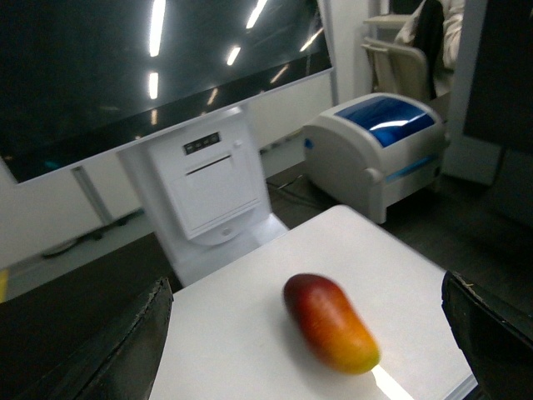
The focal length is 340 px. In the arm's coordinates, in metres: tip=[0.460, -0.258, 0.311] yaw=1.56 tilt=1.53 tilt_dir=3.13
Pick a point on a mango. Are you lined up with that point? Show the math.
Mango: pixel (329, 323)
Spot straight below the gripper: below the image
Gap right in the image ≈ 0.015 m
Gap up in the image ≈ 0.130 m
Image right, in the arm's axes = (cos(yaw), sin(yaw)) = (cos(1.56), sin(1.56)) = (0.011, 1.000)
Image up, in the arm's axes = (-sin(yaw), cos(yaw)) = (-1.000, 0.011)
Move = gap right · image right + gap up · image up = 0.015 · (0.011, 1.000) + 0.130 · (-1.000, 0.011) = (-0.130, 0.016) m
New position = tip + move = (0.460, -0.258) + (-0.130, 0.016) = (0.330, -0.242) m
Length of the move = √((-0.130)² + 0.016²) = 0.131 m
Lined up (within 0.02 m)? 0.131 ≥ 0.02, so no
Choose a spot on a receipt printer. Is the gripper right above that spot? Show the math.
Receipt printer: pixel (201, 178)
Spot straight below the gripper: below the image
Gap right in the image ≈ -0.118 m
Gap up in the image ≈ 0.313 m
Image right, in the arm's axes = (cos(yaw), sin(yaw)) = (cos(1.56), sin(1.56)) = (0.011, 1.000)
Image up, in the arm's axes = (-sin(yaw), cos(yaw)) = (-1.000, 0.011)
Move = gap right · image right + gap up · image up = -0.118 · (0.011, 1.000) + 0.313 · (-1.000, 0.011) = (-0.314, -0.115) m
New position = tip + move = (0.460, -0.258) + (-0.314, -0.115) = (0.146, -0.373) m
Length of the move = √((-0.314)² + (-0.115)²) = 0.334 m
Lined up (within 0.02 m)? 0.334 ≥ 0.02, so no
